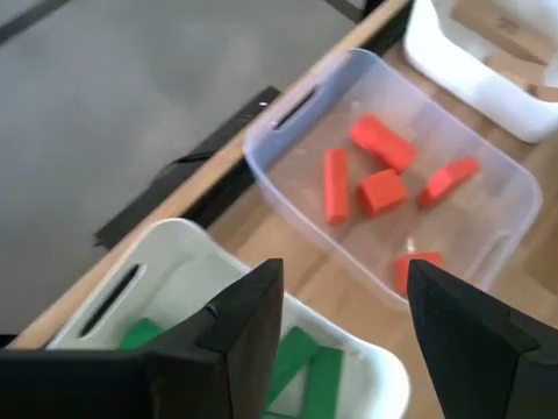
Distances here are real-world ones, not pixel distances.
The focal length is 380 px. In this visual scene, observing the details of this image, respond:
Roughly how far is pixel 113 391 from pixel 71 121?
5.110ft

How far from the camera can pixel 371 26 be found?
0.40m

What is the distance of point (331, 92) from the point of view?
0.34 meters

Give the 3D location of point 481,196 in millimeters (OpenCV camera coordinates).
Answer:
(197, -13, 347)

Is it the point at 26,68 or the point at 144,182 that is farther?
the point at 26,68

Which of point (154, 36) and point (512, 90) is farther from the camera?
point (154, 36)

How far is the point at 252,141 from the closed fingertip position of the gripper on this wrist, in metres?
0.19

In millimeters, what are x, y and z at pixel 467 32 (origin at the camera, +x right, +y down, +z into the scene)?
(213, -200, 403)

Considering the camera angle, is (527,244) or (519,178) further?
(527,244)

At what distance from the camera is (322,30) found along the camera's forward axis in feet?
4.95

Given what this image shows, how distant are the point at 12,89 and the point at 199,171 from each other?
4.749ft

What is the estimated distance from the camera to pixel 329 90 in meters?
0.33

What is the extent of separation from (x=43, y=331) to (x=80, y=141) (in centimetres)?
122.5

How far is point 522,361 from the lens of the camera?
5.6 centimetres

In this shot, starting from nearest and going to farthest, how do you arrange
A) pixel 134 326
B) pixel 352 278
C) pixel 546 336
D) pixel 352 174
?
1. pixel 546 336
2. pixel 134 326
3. pixel 352 278
4. pixel 352 174

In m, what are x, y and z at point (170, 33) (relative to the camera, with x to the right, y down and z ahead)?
(-0.419, -0.687, 1.517)

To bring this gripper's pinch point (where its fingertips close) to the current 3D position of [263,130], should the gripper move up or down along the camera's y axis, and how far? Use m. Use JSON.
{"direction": "up", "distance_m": 0.079}

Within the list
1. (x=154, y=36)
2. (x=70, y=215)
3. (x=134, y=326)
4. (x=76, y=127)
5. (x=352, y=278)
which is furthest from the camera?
(x=154, y=36)

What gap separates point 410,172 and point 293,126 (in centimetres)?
12.2

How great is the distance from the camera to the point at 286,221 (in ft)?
1.11

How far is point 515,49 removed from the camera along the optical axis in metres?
0.40

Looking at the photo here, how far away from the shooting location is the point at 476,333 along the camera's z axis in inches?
2.70

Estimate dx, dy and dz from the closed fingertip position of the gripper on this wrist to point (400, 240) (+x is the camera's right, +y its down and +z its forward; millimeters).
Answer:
(89, 8, 224)

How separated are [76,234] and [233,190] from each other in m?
1.11

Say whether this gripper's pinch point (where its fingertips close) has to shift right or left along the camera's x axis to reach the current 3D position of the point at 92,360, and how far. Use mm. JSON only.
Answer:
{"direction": "left", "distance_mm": 39}

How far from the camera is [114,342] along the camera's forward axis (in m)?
0.29

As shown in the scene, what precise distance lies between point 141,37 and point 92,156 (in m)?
0.52
